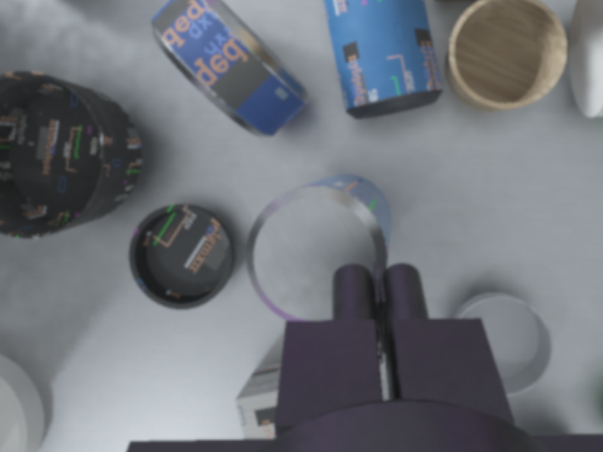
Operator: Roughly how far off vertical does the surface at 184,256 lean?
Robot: about 90 degrees
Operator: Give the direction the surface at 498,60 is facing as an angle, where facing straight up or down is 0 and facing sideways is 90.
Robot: about 0 degrees
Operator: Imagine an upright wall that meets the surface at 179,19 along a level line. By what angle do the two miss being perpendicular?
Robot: about 28 degrees
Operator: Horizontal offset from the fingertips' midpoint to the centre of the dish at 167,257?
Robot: about 5 inches
